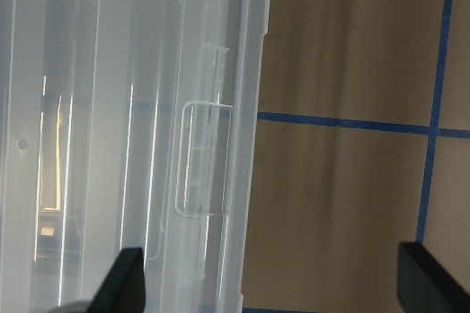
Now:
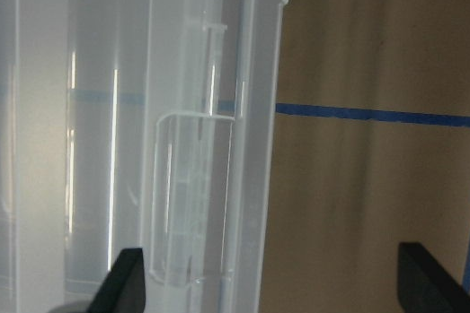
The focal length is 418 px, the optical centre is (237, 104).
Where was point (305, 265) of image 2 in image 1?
[285, 244]
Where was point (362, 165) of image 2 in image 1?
[331, 162]
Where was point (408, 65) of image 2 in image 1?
[365, 84]
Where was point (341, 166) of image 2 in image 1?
[314, 163]
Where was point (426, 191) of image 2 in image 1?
[381, 184]
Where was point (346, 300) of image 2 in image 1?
[319, 274]
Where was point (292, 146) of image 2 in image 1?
[276, 146]
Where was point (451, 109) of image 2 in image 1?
[399, 119]
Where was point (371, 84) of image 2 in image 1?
[337, 99]
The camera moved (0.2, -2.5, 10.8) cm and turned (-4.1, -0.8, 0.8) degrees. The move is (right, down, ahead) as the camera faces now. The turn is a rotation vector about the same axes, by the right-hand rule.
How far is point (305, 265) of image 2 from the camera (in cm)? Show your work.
Match in image 1: (285, 244)
Lens distortion: small
Without the rotation = (285, 244) rotated by (4.1, 0.8, -0.8) degrees = (292, 211)
Parallax in y = 211 − 265 = -54 px
Pixels from centre = 211 − 104 = 107 px
Depth = (focal length × move down − pixels from centre × move ahead) ÷ parallax = (418 × (-2.5) − 107 × 10.8) ÷ (-54) = (-1045 − 1155.6) ÷ (-54) = -2200.6 ÷ (-54) = 40.8 cm
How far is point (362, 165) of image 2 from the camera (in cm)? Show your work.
Match in image 1: (331, 162)
Lens distortion: small
Without the rotation = (331, 162) rotated by (4.1, 0.8, -0.8) degrees = (337, 131)
Parallax in y = 131 − 165 = -34 px
Pixels from centre = 131 − 104 = 27 px
Depth = (focal length × move down − pixels from centre × move ahead) ÷ parallax = (418 × (-2.5) − 27 × 10.8) ÷ (-34) = (-1045 − 291.6) ÷ (-34) = -1336.6 ÷ (-34) = 39.3 cm
